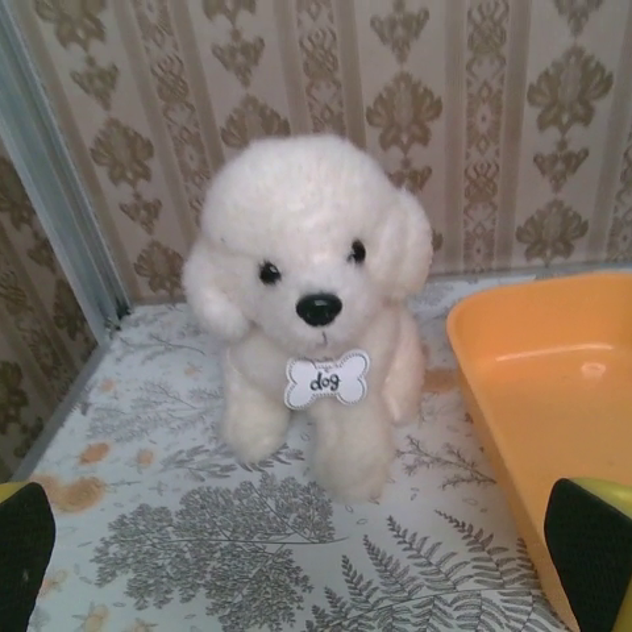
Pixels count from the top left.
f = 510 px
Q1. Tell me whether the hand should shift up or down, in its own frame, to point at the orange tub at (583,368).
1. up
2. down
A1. 2

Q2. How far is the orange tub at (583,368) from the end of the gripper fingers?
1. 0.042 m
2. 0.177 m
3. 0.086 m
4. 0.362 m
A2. 4

